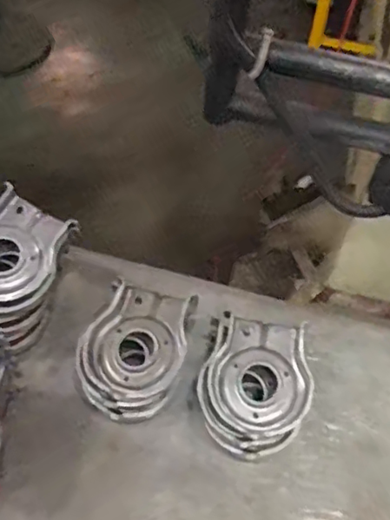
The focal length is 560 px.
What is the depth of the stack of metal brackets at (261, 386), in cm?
58.9
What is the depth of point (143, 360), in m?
0.568
